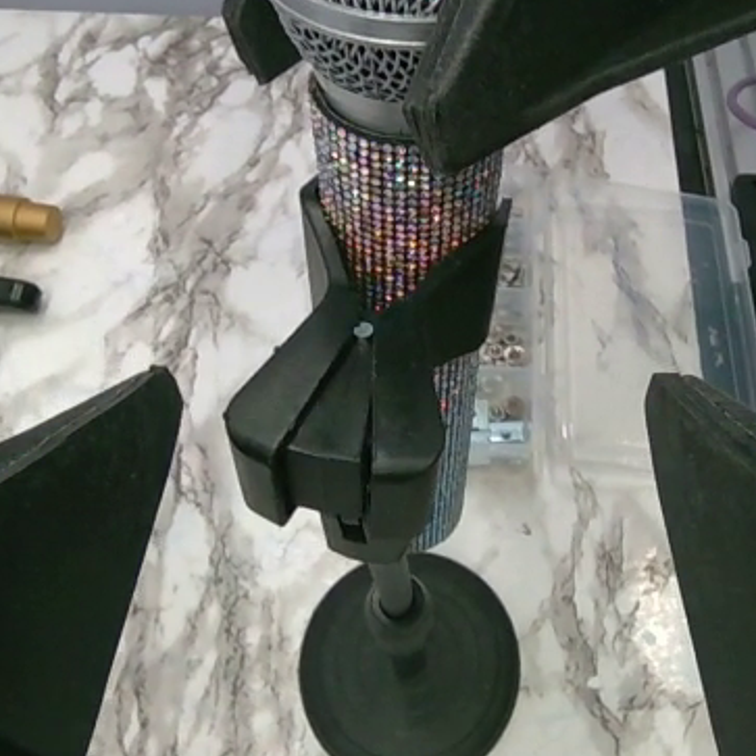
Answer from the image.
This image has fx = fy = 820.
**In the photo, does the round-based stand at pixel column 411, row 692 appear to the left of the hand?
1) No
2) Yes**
2

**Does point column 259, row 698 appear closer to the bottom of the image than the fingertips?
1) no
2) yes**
2

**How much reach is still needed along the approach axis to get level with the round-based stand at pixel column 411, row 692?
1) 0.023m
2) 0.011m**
1

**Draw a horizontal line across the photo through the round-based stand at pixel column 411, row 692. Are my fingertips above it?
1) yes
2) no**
1

